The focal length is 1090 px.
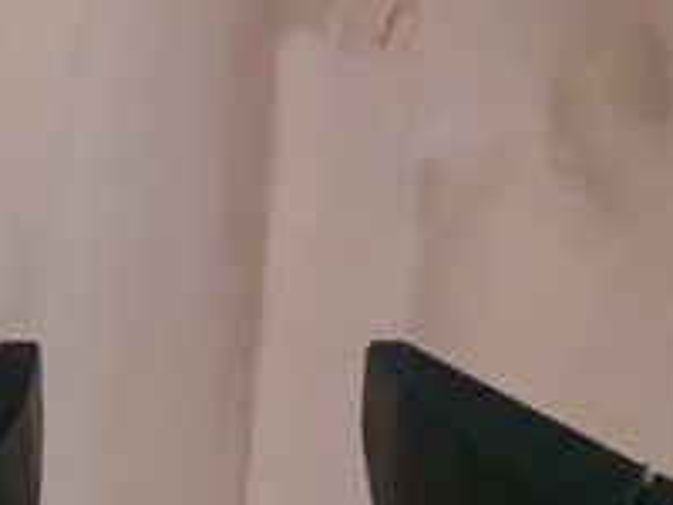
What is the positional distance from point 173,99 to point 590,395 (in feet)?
0.497

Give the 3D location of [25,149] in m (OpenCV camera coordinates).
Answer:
(-0.086, -0.028, 0.289)

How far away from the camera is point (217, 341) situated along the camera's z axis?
0.299 meters

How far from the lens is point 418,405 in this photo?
93 millimetres

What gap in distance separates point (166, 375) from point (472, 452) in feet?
0.700

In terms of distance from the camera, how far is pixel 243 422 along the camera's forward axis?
0.296m

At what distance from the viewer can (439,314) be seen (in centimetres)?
33.1

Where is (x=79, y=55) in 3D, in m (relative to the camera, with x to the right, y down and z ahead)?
(-0.074, -0.056, 0.304)

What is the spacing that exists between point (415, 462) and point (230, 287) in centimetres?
21.3

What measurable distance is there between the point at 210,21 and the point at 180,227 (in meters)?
0.066

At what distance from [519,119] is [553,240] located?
0.040m

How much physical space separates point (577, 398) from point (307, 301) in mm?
88

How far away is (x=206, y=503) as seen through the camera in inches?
11.26

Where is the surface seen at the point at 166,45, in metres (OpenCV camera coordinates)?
(-0.050, -0.061, 0.316)

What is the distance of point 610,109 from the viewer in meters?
0.379

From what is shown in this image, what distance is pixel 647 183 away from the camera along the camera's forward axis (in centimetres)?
37.7

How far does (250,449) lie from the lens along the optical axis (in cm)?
29.5

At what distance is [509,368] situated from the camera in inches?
13.25
